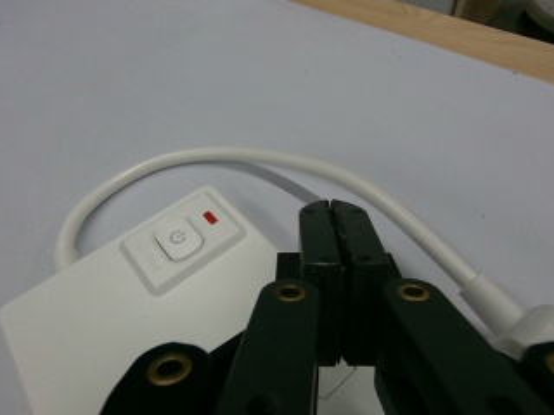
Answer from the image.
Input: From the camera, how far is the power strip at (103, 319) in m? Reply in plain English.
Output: It's about 0.121 m away.
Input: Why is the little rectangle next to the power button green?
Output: The little rectangle next to the power button is red, not green.
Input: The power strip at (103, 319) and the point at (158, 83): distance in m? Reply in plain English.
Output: Estimated: 0.175 m.
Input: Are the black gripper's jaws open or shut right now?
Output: Shut, or very nearly
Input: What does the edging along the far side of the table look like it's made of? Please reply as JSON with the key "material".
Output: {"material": "wood"}
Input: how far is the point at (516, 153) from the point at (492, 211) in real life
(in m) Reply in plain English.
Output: That's roughly 0.046 m.
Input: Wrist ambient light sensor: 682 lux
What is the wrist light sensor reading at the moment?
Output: 682 lux
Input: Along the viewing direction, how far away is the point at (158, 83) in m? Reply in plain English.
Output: Roughly 0.250 m.
